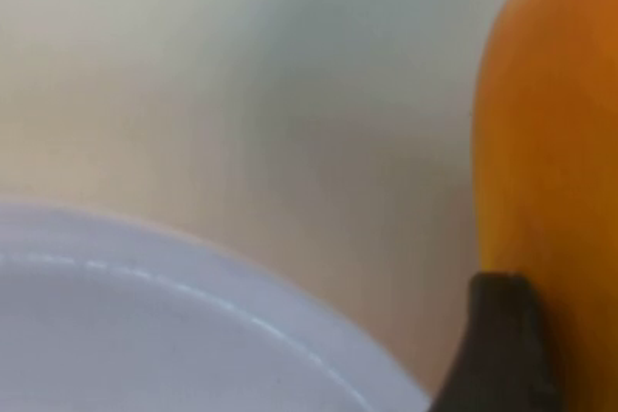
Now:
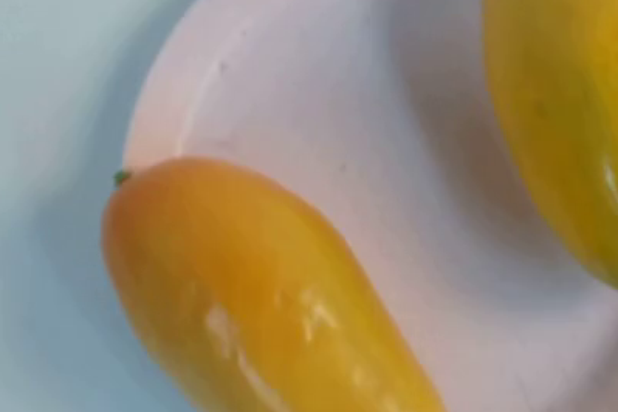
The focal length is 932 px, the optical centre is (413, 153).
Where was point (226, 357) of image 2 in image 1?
out of view
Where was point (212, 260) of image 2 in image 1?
out of view
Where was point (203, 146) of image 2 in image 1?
out of view
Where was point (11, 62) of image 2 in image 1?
out of view
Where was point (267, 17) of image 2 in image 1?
out of view
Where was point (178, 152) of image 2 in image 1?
out of view
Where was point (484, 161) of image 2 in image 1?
out of view
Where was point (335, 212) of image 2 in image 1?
out of view
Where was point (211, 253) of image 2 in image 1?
out of view
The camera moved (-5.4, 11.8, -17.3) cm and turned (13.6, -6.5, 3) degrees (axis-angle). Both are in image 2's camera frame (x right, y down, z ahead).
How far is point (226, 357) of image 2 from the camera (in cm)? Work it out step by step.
Same point in image 1: out of view, so can't triangulate
Depth ≈ 25.0 cm
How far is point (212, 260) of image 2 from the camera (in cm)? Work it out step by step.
Same point in image 1: out of view, so can't triangulate
Depth ≈ 25.2 cm
